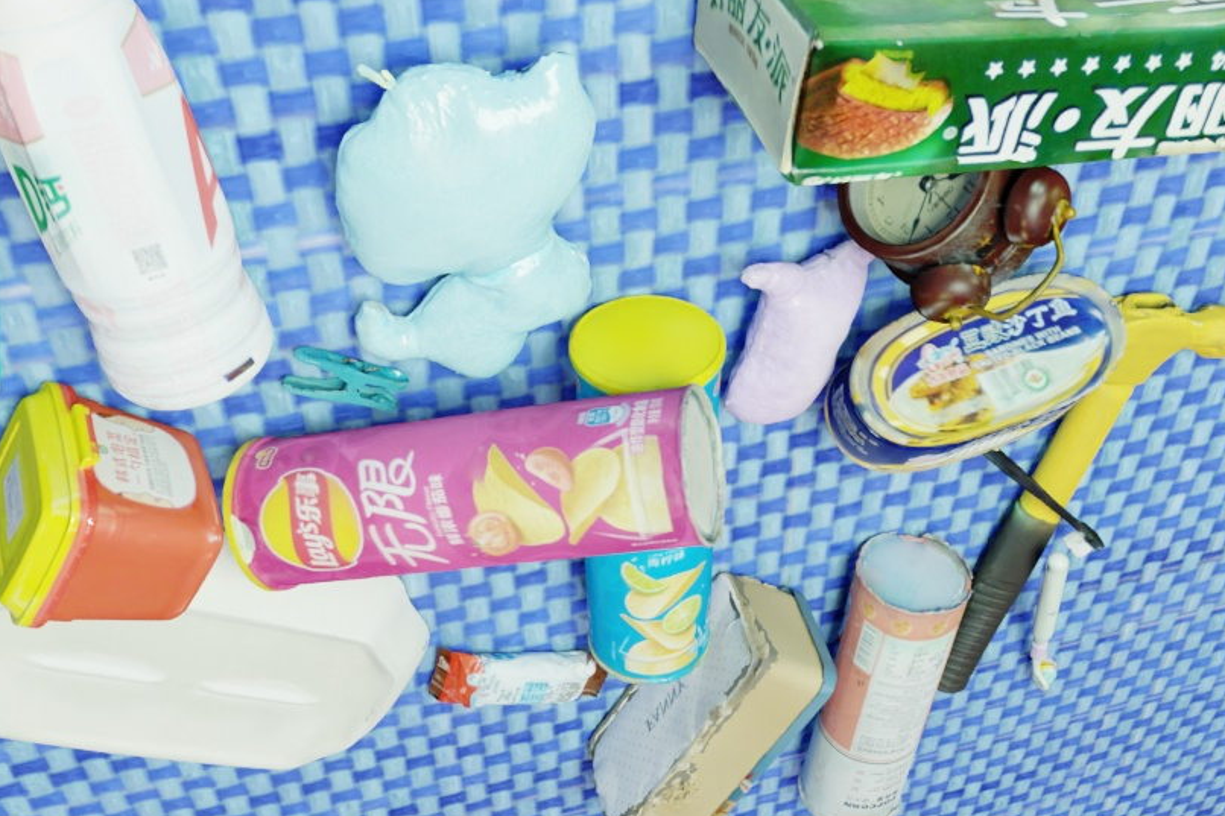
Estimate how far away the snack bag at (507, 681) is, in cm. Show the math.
Endpoints: (431, 675), (605, 679)
Physical span ≈ 10.0 cm
Span in the image = √((605 - 431)² + (679 - 675)²) = 174 px
Focal length ≈ 1390 px
Distance = focal length × physical span / span in the image = 1390 × 10.0 / 174 = 79.9 cm
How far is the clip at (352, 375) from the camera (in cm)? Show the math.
Endpoints: (294, 355), (408, 382)
Physical span ≈ 5.3 cm
Span in the image = √((408 - 294)² + (382 - 355)²) = 117 px
Distance = focal length × physical span / span in the image = 1390 × 5.3 / 117 = 63.0 cm
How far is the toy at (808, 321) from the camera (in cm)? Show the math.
Endpoints: (815, 255), (764, 424)
Physical span ≈ 8.5 cm
Span in the image = √((815 - 764)² + (424 - 255)²) = 177 px
Distance = focal length × physical span / span in the image = 1390 × 8.5 / 177 = 66.8 cm
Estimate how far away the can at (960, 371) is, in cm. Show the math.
Endpoints: (825, 416), (1125, 338)
Physical span ≈ 15.4 cm
Span in the image = √((1125 - 825)² + (416 - 338)²) = 310 px
Distance = focal length × physical span / span in the image = 1390 × 15.4 / 310 = 69.1 cm
